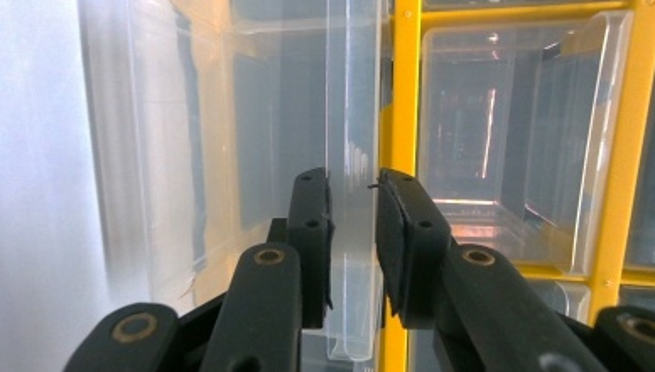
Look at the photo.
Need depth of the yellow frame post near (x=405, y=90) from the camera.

The camera is 17.2 centimeters from the yellow frame post near (x=405, y=90).

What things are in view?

A black two-fingered gripper, clear plastic bins and a yellow frame are in view.

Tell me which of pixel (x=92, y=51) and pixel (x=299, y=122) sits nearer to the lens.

Pixel (x=92, y=51) is in front.

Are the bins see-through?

Yes, the bins are made of clear plastic.

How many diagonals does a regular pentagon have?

Five

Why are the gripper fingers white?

They're black, not white.

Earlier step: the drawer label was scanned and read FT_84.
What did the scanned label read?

FT_84

